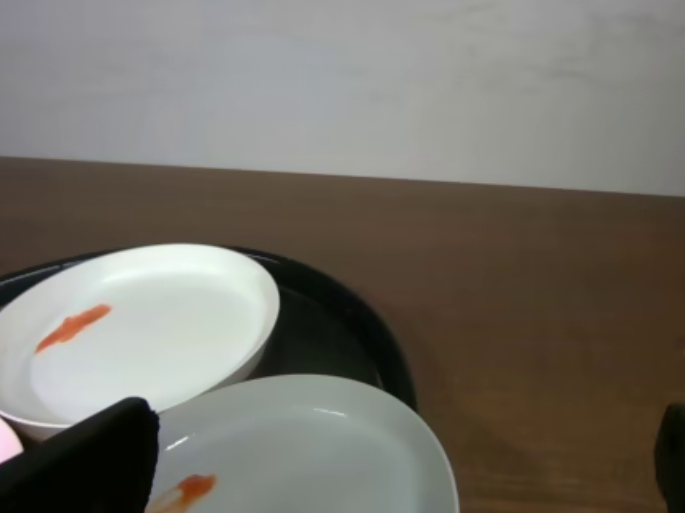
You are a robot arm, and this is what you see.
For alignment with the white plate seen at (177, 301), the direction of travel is left.
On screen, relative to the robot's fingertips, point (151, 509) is lower.
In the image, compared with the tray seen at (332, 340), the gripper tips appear lower.
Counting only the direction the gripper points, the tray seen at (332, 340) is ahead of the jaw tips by 23 cm.
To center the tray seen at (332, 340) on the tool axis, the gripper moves 5 cm left and 15 cm down.
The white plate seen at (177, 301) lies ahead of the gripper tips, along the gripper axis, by 27 cm.
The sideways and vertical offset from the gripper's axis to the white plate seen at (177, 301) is 18 cm left and 14 cm down.
